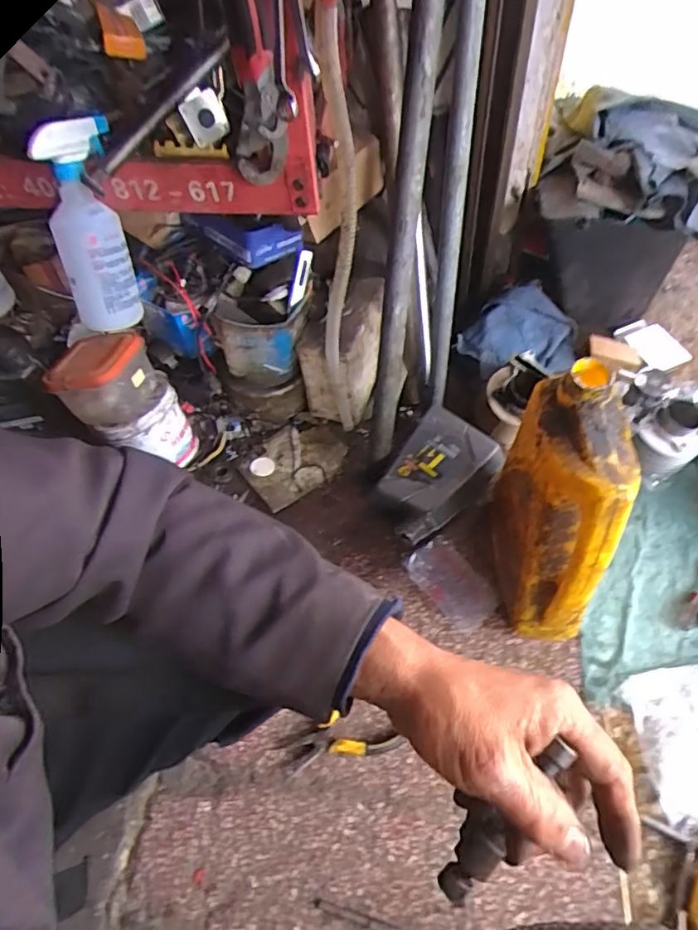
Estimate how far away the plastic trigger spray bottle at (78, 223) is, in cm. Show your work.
Endpoints: (64, 119), (105, 333)
Physical span ≈ 23.9 cm
Apparent span = √((105 - 64)² + (333 - 119)²) = 218 px
Focal length ≈ 560 px
Distance from the camera = focal length · physical span / apparent span = 560 · 23.9 / 218 = 61.4 cm
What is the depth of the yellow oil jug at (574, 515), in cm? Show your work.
Endpoints: (612, 374), (512, 629)
Physical span ≈ 31.7 cm
Apparent span = √((612 - 512)² + (629 - 374)²) = 274 px
Distance from the camera = focal length · physical span / apparent span = 560 · 31.7 / 274 = 64.8 cm
